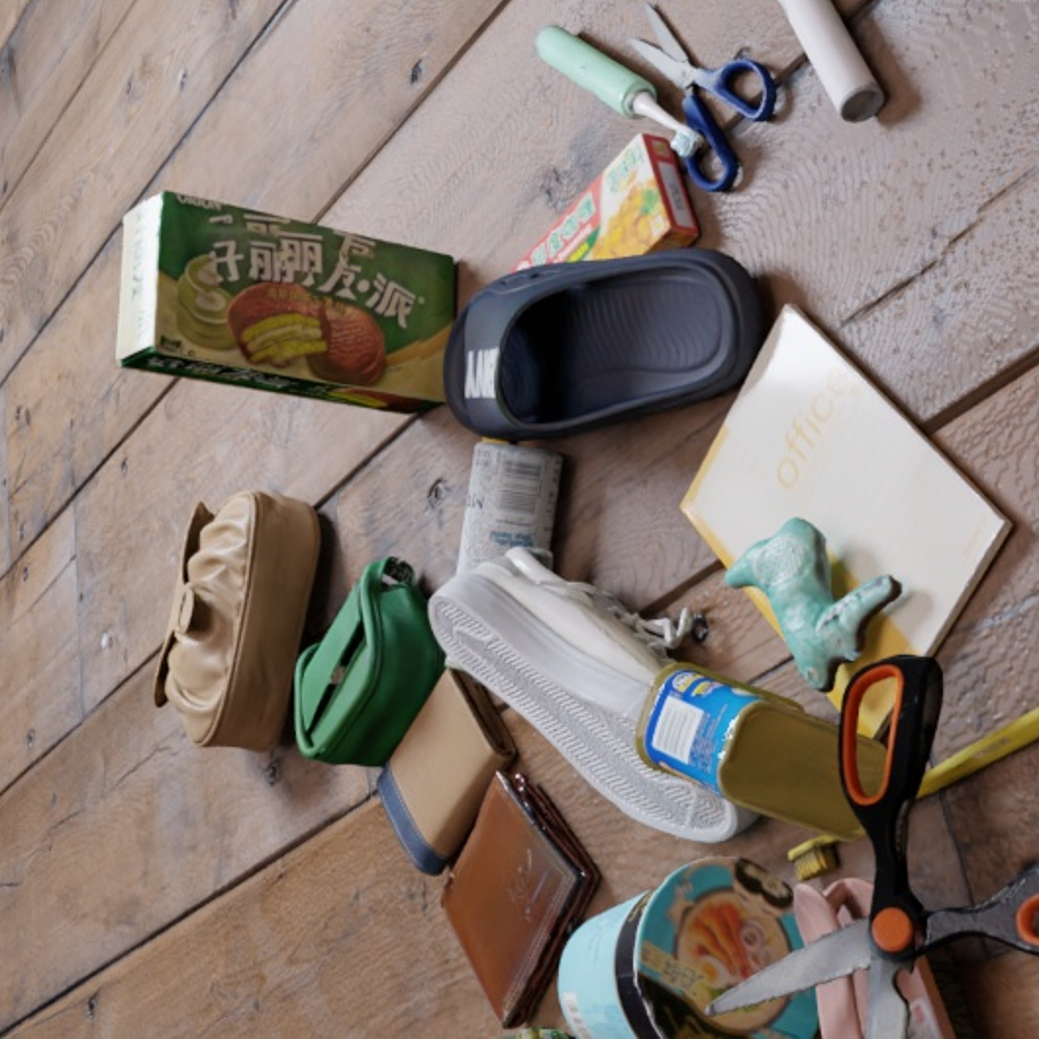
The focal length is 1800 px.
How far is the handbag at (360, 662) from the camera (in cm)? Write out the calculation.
Opposite edges: (416, 574), (303, 755)
Actual size across the view ≈ 15.3 cm
Size in pixels = √((416 - 303)² + (755 - 574)²) = 213 px
Depth = focal length · actual size / size in pixels = 1800 · 15.3 / 213 = 129.3 cm
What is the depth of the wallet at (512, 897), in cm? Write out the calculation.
Opposite edges: (509, 767), (512, 1028)
Actual size across the view ≈ 16.2 cm
Size in pixels = √((512 - 509)² + (1028 - 767)²) = 261 px
Depth = focal length · actual size / size in pixels = 1800 · 16.2 / 261 = 111.7 cm
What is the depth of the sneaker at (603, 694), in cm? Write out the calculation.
Opposite edges: (462, 571), (753, 821)
Actual size across the view ≈ 22.2 cm
Size in pixels = √((753 - 462)² + (821 - 571)²) = 384 px
Depth = focal length · actual size / size in pixels = 1800 · 22.2 / 384 = 104.1 cm
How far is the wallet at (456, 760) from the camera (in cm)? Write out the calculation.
Opposite edges: (490, 699), (400, 843)
Actual size across the view ≈ 11.4 cm
Size in pixels = √((490 - 400)² + (843 - 699)²) = 170 px
Depth = focal length · actual size / size in pixels = 1800 · 11.4 / 170 = 120.7 cm
